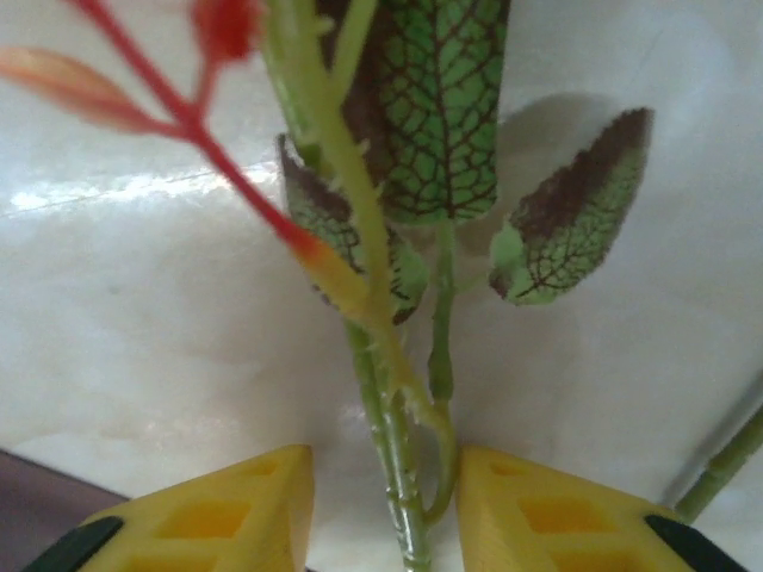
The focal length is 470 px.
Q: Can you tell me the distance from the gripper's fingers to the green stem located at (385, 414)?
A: 1.8 centimeters
